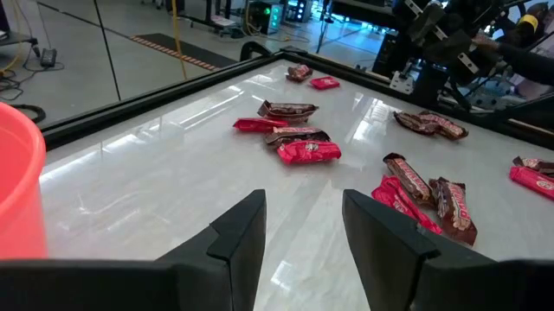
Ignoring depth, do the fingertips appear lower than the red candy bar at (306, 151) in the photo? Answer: Yes.
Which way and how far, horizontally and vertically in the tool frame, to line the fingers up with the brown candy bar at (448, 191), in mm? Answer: It's 189 millimeters to the right and 93 millimeters down in the gripper's frame.
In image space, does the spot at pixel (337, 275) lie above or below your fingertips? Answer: In the photo, the spot at pixel (337, 275) is below the fingertips.
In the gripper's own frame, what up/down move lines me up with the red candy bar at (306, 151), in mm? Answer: For the arm to point straight at the red candy bar at (306, 151), its up/down shift in the gripper frame is 56 millimeters down.
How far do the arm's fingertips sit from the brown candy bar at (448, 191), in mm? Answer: It's 291 millimeters.
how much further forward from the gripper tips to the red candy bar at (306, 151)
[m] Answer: 0.24 meters more.
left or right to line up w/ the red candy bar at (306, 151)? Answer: Confirmed: right.
